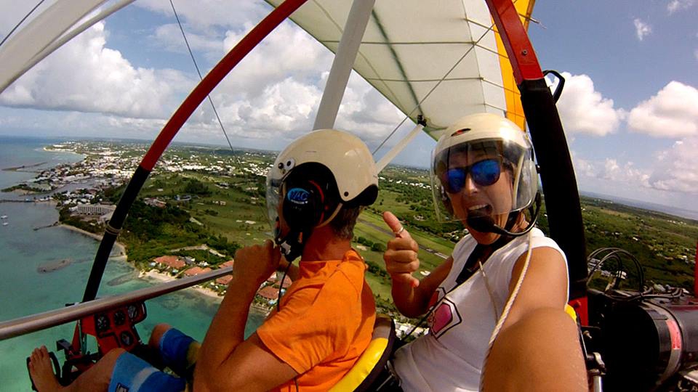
Guess how far the white helmet with headset located at [318, 183] is from the lens.
[A] 36.8 inches
[B] 69.5 inches
[A]

how far is it the blue mirrored sunglasses located at [475, 173] to the woman's white helmet located at [473, 152]
[A] 8.8 inches
[B] 4.1 inches
[C] 0.9 inches
[D] 1.9 inches
[D]

how far away is the spot at pixel [456, 309] from the white helmet with headset located at [318, 183]
[A] 16.7 inches
[B] 5.8 inches
[C] 11.7 inches
[D] 8.2 inches
[A]

Estimate depth: the blue mirrored sunglasses.
[A] 12.4 inches
[B] 60.0 inches
[C] 20.9 inches
[D] 35.4 inches
[D]

Compute the depth of the woman's white helmet located at [473, 152] in camera coordinates.
[A] 35.6 inches
[B] 59.1 inches
[C] 98.1 inches
[D] 162.7 inches
[A]

Estimate the camera's range to the spot at pixel [484, 319].
[A] 32.6 inches
[B] 21.2 inches
[A]

How far back from the lens is the spot at pixel [456, 309]?
[A] 21.4 inches
[B] 34.5 inches
[C] 55.7 inches
[D] 89.9 inches
[B]

Can you tell if the spot at pixel [496, 174] is more than 50 inches away from the camera?
[A] No
[B] Yes
[A]

